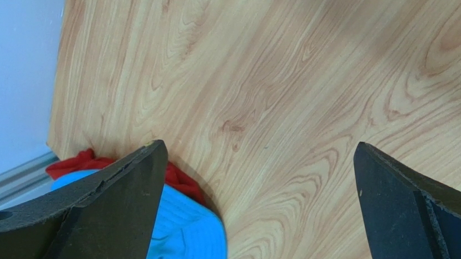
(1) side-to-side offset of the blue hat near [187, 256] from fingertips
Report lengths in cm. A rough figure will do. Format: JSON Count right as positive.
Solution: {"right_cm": -9}
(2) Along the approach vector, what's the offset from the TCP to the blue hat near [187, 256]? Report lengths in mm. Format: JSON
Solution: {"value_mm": 52}
